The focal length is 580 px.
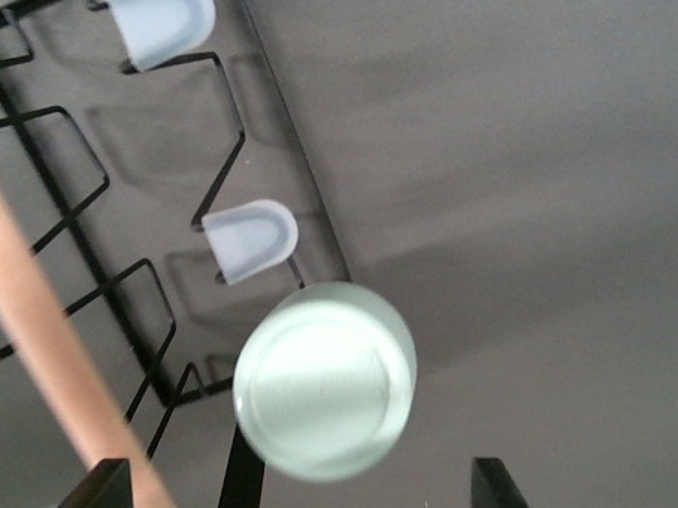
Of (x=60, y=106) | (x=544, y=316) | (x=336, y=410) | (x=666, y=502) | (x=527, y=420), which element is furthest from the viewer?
(x=666, y=502)

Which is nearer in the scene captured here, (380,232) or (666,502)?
(380,232)

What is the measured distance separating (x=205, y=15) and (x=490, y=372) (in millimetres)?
280

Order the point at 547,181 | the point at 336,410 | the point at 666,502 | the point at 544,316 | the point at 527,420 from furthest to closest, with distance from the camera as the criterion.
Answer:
1. the point at 666,502
2. the point at 527,420
3. the point at 544,316
4. the point at 547,181
5. the point at 336,410

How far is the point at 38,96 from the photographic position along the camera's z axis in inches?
11.42

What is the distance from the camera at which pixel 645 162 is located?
322 millimetres

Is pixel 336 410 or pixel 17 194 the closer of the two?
pixel 336 410

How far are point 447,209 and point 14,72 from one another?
0.234 m

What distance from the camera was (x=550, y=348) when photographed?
354mm

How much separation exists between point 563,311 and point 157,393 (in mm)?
248

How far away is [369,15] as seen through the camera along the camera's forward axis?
29.0 centimetres

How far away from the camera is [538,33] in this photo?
0.976 ft

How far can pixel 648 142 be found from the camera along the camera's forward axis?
1.045 feet

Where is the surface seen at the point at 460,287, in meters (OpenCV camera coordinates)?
(0.071, 0.020, 0.338)

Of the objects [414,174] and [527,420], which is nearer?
[414,174]

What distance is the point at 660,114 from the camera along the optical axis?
1.031ft

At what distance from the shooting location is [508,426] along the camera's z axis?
370mm

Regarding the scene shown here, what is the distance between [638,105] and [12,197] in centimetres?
33.7

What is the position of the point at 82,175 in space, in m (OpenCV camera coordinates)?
(-0.135, -0.041, 0.304)

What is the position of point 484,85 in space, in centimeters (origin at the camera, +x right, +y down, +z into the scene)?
(7.5, -8.7, 30.4)

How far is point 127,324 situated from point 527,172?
24.0 centimetres

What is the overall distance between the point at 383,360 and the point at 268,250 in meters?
0.049

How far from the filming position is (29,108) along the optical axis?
0.956ft
